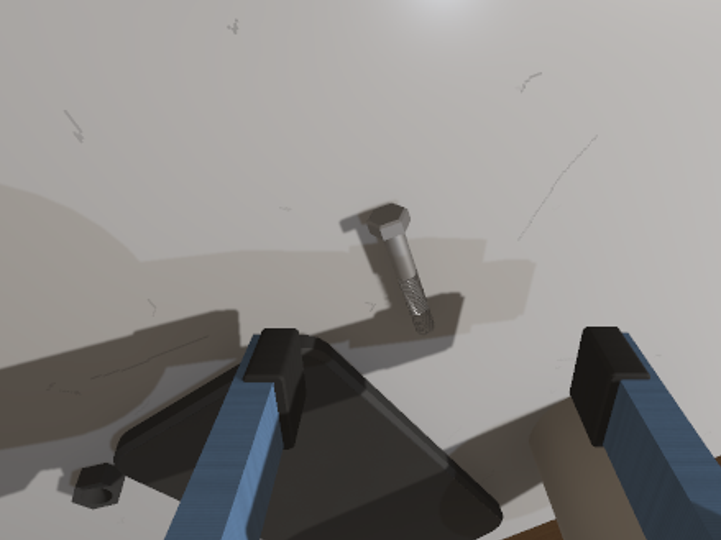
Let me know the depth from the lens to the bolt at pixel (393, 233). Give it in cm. ~11.3 centimeters
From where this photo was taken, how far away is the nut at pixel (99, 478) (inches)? ~6.2 inches
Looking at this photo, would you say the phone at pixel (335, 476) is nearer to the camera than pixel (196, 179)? No
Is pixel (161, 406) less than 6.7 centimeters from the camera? No
